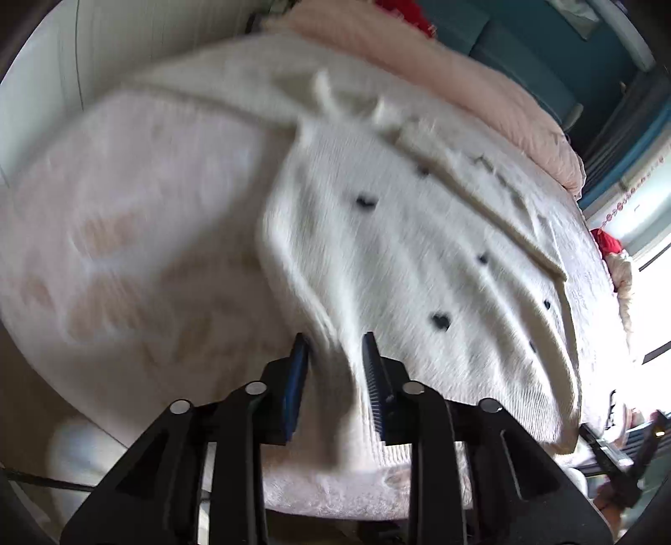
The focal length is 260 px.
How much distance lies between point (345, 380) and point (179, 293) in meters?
0.114

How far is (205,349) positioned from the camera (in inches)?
5.28

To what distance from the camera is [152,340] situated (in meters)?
0.123

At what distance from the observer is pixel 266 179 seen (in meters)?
0.214

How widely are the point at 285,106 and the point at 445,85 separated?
72.7cm

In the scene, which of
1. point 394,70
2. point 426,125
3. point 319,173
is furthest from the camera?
point 394,70

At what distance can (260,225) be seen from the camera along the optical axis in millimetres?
173

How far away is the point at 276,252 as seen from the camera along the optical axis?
0.162 meters

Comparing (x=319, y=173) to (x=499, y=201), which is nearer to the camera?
(x=319, y=173)

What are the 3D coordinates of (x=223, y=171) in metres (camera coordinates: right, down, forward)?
(-0.099, -0.090, 0.202)

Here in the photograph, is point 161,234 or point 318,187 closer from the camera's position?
point 161,234

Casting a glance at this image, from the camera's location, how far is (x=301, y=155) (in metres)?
0.234

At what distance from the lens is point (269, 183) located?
213mm

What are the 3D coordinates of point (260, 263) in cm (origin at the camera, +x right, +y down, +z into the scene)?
(-5.1, -0.6, 17.2)

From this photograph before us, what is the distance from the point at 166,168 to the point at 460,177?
1.264 ft

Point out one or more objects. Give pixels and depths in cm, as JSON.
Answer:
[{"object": "cream knitted sweater", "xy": [420, 260], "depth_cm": 22.1}, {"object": "pink bed cover", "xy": [126, 235], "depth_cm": 14.2}, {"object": "pink duvet", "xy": [461, 84], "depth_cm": 65.3}]

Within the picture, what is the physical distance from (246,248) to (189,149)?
13.2 centimetres

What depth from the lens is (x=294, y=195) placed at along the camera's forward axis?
20.3cm
